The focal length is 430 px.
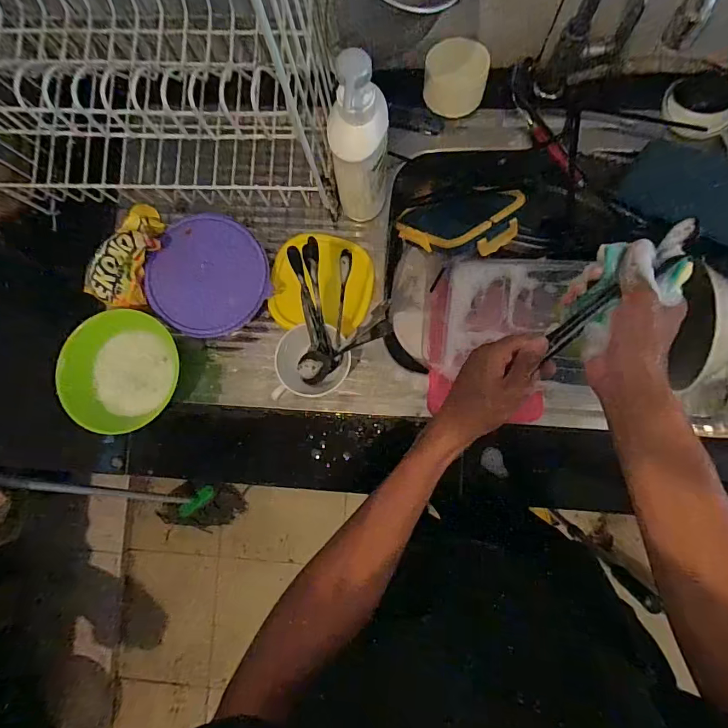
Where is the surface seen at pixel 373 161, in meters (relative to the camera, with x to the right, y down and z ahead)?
(0.009, -0.212, 0.444)

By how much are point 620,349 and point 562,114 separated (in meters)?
0.395

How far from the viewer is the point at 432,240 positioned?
56.3 cm

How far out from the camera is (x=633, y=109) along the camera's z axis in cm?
56.5

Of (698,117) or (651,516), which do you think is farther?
(698,117)

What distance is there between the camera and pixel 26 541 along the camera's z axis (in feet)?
3.385

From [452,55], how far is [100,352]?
0.576m

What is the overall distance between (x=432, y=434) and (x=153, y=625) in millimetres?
1439

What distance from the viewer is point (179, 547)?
1353 mm

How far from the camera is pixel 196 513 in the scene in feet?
4.349

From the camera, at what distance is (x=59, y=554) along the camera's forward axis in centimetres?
116.6

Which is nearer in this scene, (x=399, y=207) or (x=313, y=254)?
(x=313, y=254)

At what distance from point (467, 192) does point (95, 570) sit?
4.787 feet

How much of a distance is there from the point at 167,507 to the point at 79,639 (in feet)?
1.404

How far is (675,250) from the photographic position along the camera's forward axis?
375 mm

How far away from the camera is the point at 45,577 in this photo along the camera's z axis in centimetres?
113.4

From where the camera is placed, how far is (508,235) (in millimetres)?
538

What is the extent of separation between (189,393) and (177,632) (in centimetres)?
122.8

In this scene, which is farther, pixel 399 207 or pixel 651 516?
pixel 399 207

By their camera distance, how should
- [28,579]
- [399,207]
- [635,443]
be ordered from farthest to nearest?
[28,579], [399,207], [635,443]

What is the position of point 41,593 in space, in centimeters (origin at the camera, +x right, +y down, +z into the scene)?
(-86.3, 61.4, 113.8)

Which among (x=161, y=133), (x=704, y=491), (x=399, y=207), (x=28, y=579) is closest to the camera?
(x=704, y=491)

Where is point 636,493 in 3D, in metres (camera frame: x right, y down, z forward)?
(0.212, 0.101, 0.331)
